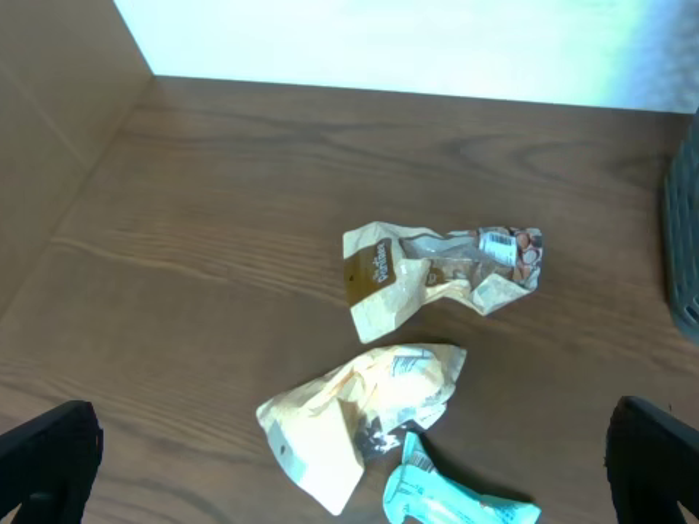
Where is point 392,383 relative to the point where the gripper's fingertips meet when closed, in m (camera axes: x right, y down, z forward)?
(0.047, 0.083, 0.361)

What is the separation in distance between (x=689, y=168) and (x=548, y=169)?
0.154m

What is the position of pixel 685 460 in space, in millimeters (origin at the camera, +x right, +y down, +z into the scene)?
(52, 31, 75)

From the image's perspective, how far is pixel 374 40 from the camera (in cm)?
64.4

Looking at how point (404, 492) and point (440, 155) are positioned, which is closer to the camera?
point (404, 492)

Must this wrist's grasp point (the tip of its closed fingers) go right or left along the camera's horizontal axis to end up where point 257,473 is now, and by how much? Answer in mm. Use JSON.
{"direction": "left", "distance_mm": 86}

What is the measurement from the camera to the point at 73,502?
8.0cm

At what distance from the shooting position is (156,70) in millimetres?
801

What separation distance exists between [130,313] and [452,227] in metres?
0.408

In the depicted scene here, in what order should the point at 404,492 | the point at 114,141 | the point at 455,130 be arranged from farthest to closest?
the point at 114,141
the point at 455,130
the point at 404,492

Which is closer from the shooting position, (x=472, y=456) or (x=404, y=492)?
(x=404, y=492)

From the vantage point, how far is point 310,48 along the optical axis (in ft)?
2.237

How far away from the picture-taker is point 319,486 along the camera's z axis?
0.390 metres

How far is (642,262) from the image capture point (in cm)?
52.7

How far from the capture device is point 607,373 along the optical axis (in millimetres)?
474

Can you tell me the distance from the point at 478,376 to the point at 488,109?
0.378 m

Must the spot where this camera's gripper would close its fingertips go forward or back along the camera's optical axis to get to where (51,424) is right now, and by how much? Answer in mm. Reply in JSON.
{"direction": "back", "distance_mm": 21}

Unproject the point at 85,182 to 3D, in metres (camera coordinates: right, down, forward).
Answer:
(-0.402, -0.121, 0.695)

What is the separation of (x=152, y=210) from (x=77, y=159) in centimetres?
15.1

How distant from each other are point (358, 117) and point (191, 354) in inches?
15.86

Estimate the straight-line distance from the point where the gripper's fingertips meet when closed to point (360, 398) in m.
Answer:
0.372

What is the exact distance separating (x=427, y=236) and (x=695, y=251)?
0.825ft

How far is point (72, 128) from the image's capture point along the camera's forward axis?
2.162ft

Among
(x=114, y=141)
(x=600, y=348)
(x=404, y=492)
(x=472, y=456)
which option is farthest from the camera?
(x=114, y=141)

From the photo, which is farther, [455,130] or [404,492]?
[455,130]

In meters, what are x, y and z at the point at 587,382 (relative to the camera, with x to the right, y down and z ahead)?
(0.231, 0.117, 0.471)

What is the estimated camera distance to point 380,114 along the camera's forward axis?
2.252 feet
